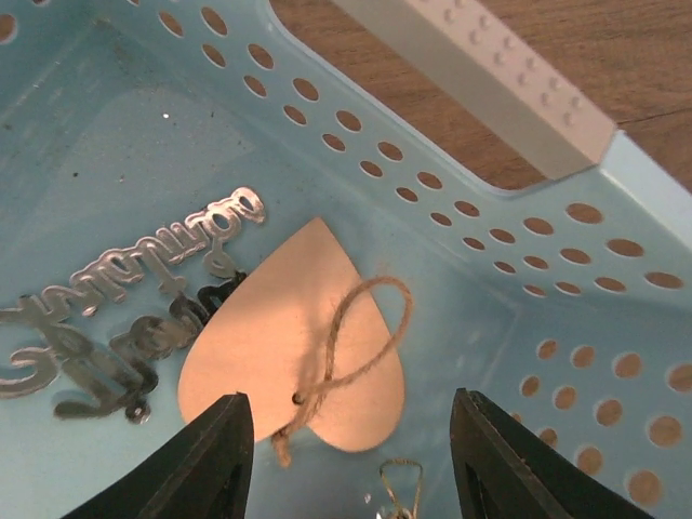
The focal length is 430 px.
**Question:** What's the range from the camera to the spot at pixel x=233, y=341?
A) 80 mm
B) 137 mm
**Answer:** B)

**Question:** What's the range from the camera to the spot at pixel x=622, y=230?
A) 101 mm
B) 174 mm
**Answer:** A)

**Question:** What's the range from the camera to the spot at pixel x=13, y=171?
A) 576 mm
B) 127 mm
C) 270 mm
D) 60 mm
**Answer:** B)

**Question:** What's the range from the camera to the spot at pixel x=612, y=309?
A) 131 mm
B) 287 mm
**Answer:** A)

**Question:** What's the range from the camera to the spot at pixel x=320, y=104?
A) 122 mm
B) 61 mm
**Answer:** A)

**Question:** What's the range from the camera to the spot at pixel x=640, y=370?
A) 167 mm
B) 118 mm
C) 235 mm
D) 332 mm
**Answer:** B)

